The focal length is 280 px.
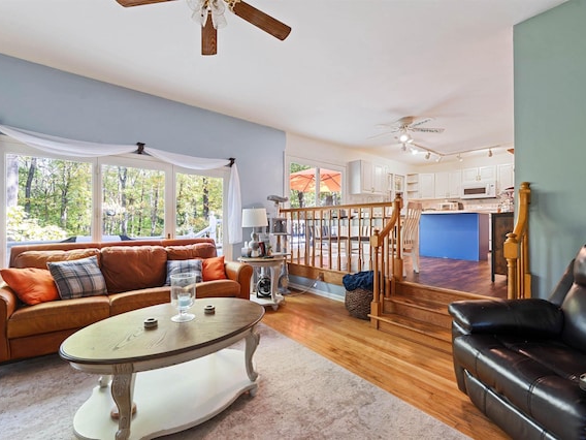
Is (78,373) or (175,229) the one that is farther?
(175,229)

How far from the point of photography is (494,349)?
61.2 inches

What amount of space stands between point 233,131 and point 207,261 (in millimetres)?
2285

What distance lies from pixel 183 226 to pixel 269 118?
7.33 feet

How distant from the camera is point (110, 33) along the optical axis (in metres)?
2.43

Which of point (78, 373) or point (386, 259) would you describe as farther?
point (386, 259)

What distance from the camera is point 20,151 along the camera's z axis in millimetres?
2822

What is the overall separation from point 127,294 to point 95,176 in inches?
66.8

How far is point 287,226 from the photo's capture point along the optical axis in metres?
4.96

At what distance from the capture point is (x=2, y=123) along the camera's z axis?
106 inches

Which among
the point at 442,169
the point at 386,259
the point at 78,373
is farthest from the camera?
the point at 442,169

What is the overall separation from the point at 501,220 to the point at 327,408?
121 inches

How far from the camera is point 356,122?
4793 mm

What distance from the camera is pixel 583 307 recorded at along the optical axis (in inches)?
67.5

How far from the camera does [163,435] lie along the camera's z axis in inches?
56.1

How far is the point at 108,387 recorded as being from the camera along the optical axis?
1.76m

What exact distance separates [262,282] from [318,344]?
1505 millimetres

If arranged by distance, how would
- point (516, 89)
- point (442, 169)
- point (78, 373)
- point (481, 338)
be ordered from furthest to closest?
point (442, 169), point (516, 89), point (78, 373), point (481, 338)

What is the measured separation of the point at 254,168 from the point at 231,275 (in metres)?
2.18

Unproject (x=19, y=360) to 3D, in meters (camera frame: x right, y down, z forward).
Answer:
(-2.20, 1.13, 2.12)

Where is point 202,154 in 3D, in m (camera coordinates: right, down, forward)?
(-1.38, -1.00, 4.13)

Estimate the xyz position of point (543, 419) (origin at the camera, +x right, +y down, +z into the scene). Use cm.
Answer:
(106, 85, 121)
